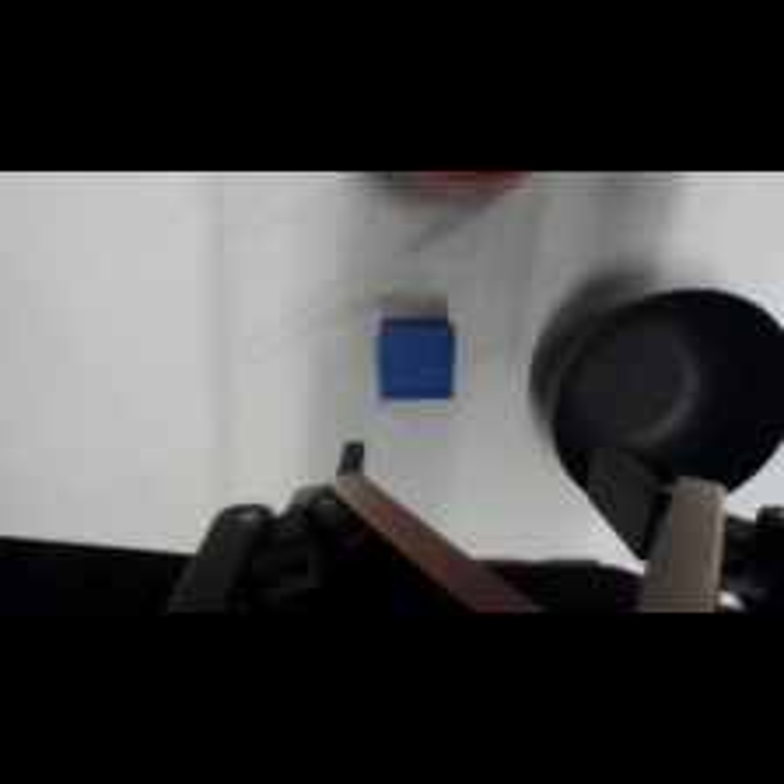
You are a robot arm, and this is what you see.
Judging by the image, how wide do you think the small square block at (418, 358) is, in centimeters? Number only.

5.6

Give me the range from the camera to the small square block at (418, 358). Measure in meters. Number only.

0.321

